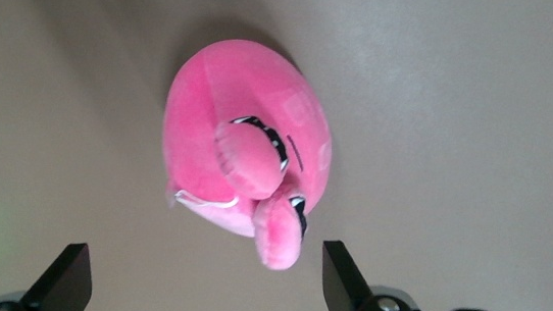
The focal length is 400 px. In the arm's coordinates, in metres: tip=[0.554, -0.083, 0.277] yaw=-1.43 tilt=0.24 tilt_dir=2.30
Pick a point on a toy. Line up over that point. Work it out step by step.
Toy: pixel (247, 145)
Where the gripper would land: (241, 169)
Error right in the picture ≈ 0.002 m
Error up in the picture ≈ 0.013 m
Picture right, in the arm's axes = (cos(yaw), sin(yaw)) = (cos(-1.43), sin(-1.43)) = (0.140, -0.990)
Picture up, in the arm's axes = (-sin(yaw), cos(yaw)) = (0.990, 0.140)
Move = error right * picture right + error up * picture up = 0.002 * (0.140, -0.990) + 0.013 * (0.990, 0.140) = (0.013, 0.000) m
New position = tip + move = (0.554, -0.083) + (0.013, 0.000) = (0.567, -0.083) m
Distance to move = sqrt(0.013^2 + 0.000^2) = 0.013 m
Already lined up (within 0.02 m)? 0.013 < 0.02, so yes
